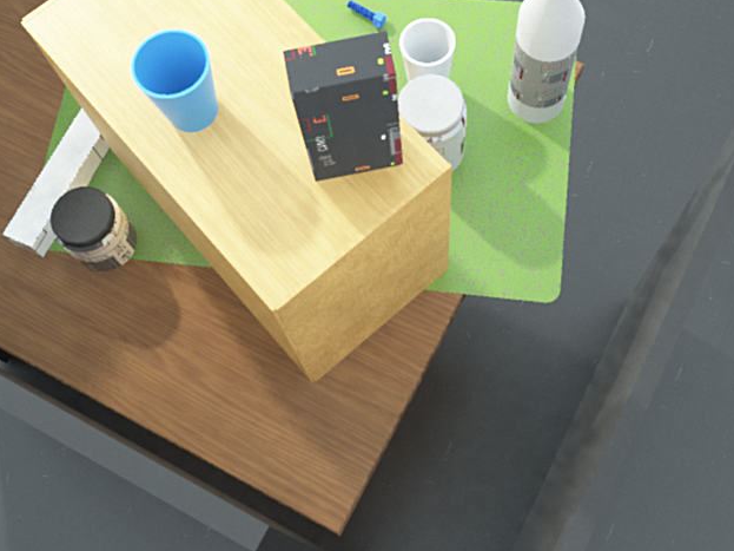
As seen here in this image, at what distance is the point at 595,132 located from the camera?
6.755 ft

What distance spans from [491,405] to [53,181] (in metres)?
1.004

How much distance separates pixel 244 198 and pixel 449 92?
339 mm

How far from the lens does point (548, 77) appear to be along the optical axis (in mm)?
1132

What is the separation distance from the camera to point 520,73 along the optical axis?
1154mm

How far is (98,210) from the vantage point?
113.6 cm

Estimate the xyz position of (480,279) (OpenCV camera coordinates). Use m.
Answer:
(0.143, 0.004, 1.173)

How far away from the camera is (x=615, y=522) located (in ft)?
5.845

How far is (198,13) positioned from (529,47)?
15.09 inches

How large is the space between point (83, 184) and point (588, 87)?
4.137 ft

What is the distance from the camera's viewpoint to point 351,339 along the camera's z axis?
1.114 m

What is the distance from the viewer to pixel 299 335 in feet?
3.181

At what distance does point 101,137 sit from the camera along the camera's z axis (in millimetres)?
1242

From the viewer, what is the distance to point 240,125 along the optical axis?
936 mm

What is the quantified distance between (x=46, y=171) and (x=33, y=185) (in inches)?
0.97

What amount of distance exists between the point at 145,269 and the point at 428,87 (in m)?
0.429

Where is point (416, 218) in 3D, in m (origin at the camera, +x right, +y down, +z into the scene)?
(0.050, -0.058, 0.949)

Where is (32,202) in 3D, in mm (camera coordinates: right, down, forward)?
(-429, -94, 1209)
